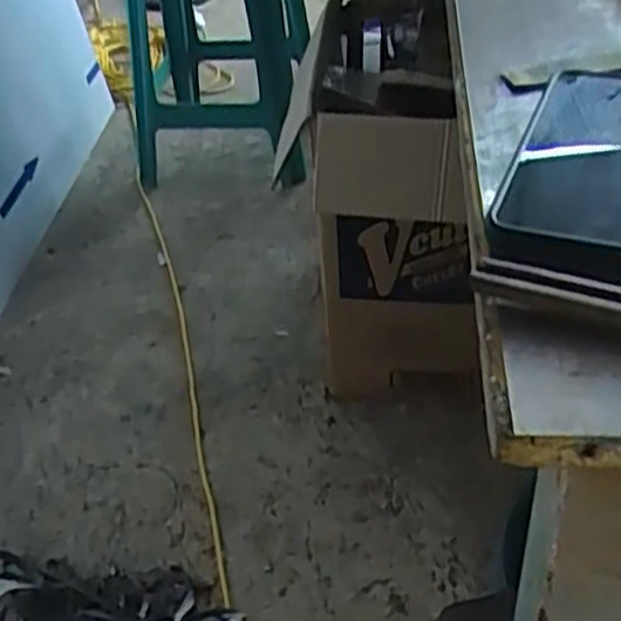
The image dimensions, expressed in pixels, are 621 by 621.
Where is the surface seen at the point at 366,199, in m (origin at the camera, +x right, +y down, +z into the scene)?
(0.071, -0.141, 1.100)

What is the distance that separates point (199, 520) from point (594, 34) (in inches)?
33.37

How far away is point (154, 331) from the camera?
1545 millimetres

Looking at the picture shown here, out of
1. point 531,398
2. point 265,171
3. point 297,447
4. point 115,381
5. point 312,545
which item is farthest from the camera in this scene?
point 265,171

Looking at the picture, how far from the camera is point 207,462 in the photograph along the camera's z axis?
1300 mm

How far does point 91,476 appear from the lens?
49.81 inches

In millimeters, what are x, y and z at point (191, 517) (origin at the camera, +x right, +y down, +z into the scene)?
(-171, 297, 1219)

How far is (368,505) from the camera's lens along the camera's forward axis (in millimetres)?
1213

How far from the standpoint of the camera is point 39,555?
1.174 meters

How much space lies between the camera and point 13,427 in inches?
51.90

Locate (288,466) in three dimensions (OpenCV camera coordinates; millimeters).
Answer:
(-32, 231, 1252)

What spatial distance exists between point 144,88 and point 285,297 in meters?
0.727

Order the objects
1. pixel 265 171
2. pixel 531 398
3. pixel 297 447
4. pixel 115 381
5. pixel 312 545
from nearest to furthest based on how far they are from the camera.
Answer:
pixel 531 398 → pixel 312 545 → pixel 297 447 → pixel 115 381 → pixel 265 171

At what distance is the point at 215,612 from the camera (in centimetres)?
108.0

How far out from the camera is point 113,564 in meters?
1.111

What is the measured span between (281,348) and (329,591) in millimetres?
474

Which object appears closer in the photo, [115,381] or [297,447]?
[297,447]

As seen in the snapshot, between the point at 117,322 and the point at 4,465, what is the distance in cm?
35.1

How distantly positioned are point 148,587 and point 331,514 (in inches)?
10.69

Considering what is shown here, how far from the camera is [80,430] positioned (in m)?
1.322

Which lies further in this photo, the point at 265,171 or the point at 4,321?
the point at 265,171

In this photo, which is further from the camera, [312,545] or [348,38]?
[348,38]

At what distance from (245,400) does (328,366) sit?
5.73 inches
